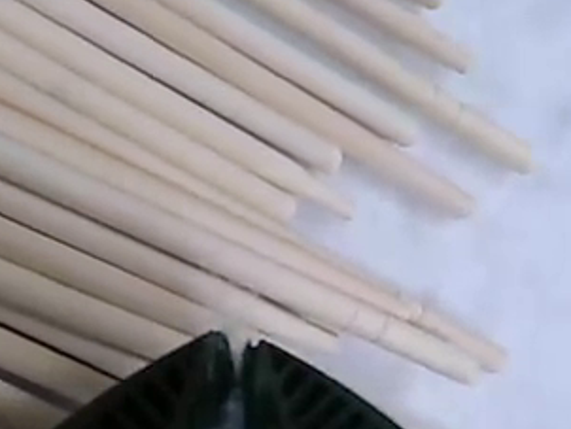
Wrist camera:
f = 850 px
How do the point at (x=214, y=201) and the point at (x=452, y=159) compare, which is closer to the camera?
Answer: point at (x=214, y=201)
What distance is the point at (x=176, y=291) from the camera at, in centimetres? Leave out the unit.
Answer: 15.0
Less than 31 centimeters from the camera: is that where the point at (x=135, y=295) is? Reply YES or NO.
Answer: YES
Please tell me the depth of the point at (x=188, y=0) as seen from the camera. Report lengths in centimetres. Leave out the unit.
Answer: 16.0
